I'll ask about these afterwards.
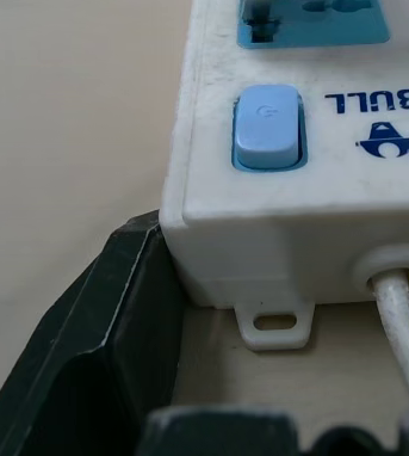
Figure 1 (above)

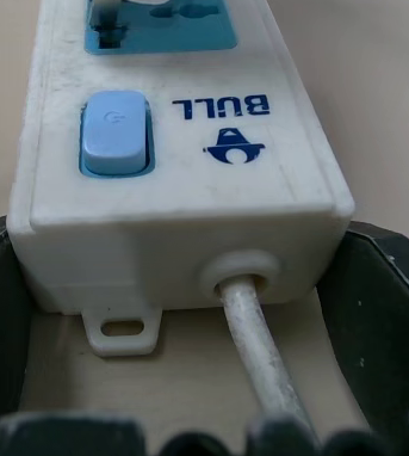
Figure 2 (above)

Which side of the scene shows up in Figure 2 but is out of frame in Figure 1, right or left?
Right.
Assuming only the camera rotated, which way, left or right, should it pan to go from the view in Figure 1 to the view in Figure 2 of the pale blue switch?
Right.
